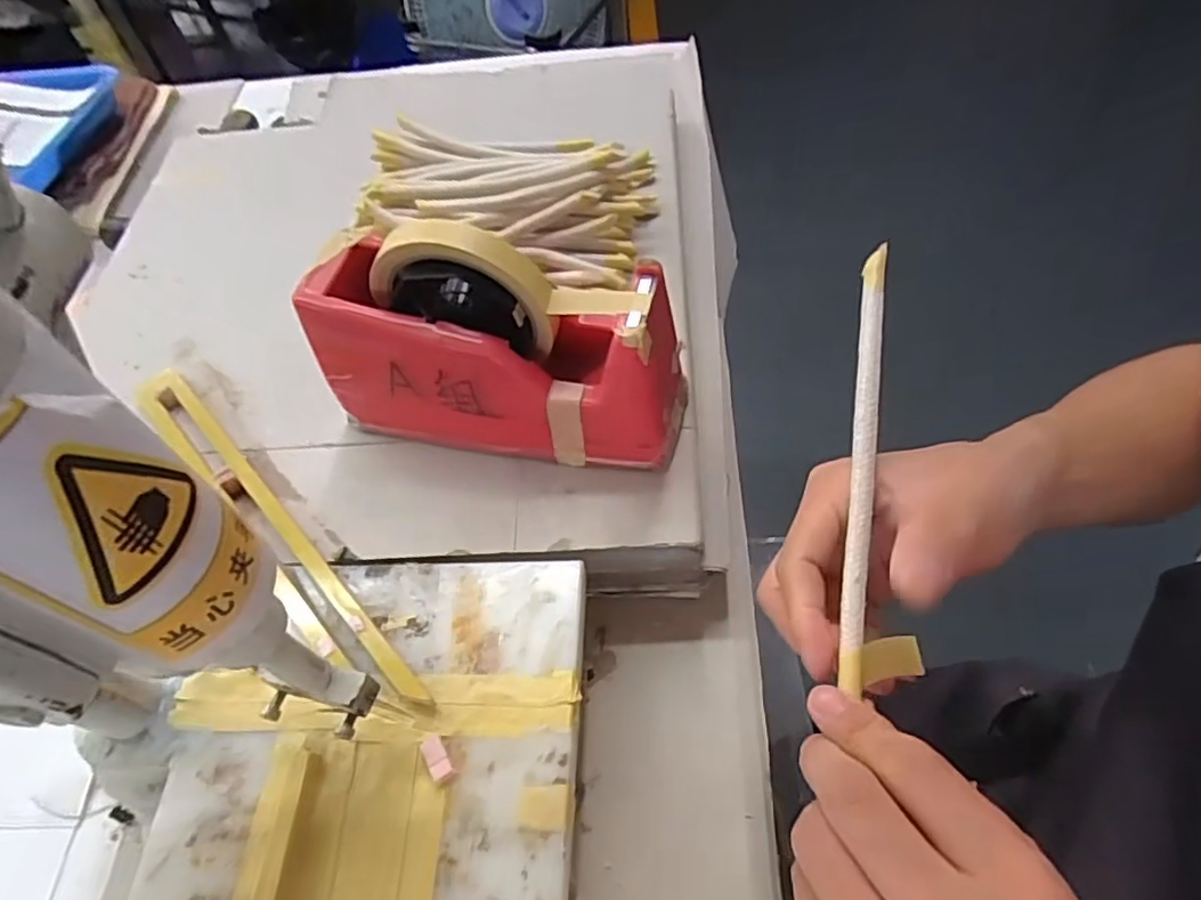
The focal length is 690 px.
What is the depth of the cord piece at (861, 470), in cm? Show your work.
Endpoints: (878, 246), (847, 695)
Physical size: about 18.4 cm
Size in the image = sqrt((878 - 847)^2 + (695 - 246)^2) = 450 px
Distance from the camera = focal length * physical size / size in the image = 690 * 18.4 / 450 = 28.2 cm
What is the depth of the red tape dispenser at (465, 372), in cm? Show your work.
Endpoints: (300, 327), (681, 360)
Physical size: about 20.8 cm
Size in the image = sqrt((681 - 300)^2 + (360 - 327)^2) = 382 px
Distance from the camera = focal length * physical size / size in the image = 690 * 20.8 / 382 = 37.6 cm
